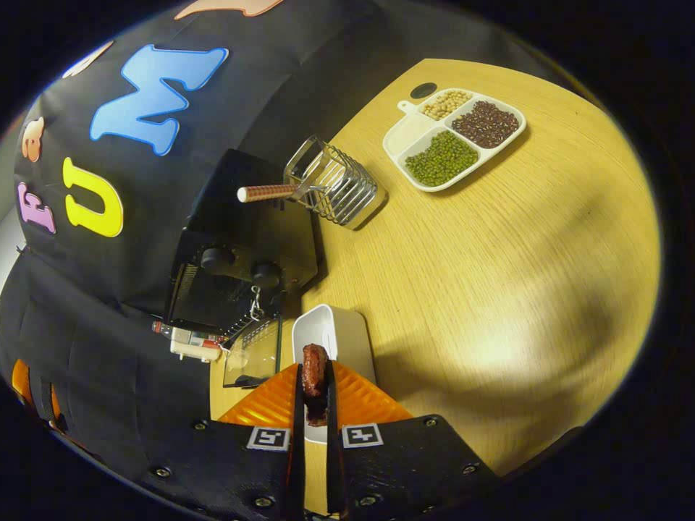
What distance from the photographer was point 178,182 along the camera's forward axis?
442mm

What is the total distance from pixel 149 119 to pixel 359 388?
671 mm

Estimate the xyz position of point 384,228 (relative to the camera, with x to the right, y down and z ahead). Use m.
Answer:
(0.041, -0.040, 0.249)

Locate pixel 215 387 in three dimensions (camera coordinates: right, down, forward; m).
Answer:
(-0.439, 0.507, 0.590)

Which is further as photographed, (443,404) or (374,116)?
(374,116)

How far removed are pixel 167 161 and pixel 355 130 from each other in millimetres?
454

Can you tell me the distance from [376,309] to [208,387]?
1.265m

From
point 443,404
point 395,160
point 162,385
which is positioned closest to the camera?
point 443,404

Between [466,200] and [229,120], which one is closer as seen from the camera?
[466,200]

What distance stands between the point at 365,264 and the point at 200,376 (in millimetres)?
1162

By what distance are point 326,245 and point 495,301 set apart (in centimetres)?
24.4

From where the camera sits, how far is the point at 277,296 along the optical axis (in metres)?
0.316

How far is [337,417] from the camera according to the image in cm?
7.5

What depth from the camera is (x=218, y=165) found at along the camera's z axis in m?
0.276

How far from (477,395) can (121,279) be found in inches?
44.32

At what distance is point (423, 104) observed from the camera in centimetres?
21.6

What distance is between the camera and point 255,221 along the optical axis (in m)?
0.262

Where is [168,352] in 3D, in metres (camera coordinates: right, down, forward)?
(-0.797, 0.484, 0.736)

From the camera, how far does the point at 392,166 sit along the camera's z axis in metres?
0.261

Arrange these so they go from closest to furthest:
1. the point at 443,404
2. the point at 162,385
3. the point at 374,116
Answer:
the point at 443,404 → the point at 374,116 → the point at 162,385

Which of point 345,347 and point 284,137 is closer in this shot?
point 345,347

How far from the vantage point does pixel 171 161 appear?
15.48 inches

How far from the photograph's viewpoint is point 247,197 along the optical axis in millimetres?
169
